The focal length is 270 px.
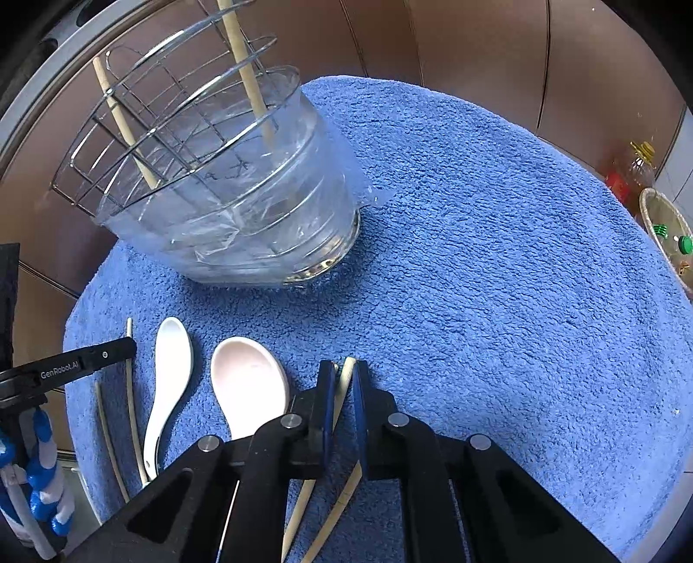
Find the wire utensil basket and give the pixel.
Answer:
(243,204)

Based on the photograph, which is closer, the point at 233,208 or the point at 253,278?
the point at 233,208

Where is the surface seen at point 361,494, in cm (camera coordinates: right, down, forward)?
(0.9, 9.4, 10.5)

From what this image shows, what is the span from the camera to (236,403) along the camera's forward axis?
127mm

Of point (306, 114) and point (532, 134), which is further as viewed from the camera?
point (532, 134)

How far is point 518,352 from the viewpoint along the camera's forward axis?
0.357 ft

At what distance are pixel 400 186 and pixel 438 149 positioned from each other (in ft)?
0.161

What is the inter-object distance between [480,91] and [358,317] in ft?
3.147

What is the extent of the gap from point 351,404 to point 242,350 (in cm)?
6.0

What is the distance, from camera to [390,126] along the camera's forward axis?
0.618 feet

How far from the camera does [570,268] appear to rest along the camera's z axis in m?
0.112

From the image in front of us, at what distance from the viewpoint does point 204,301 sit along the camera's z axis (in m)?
0.174

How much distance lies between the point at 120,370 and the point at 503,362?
29.2 centimetres

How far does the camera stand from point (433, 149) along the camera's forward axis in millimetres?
167

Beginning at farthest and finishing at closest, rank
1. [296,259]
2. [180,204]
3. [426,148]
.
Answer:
[426,148]
[296,259]
[180,204]

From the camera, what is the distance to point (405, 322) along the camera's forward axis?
131mm

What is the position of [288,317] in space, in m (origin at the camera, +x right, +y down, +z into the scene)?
(-0.031, 0.010, 0.150)

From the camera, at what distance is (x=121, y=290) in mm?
223
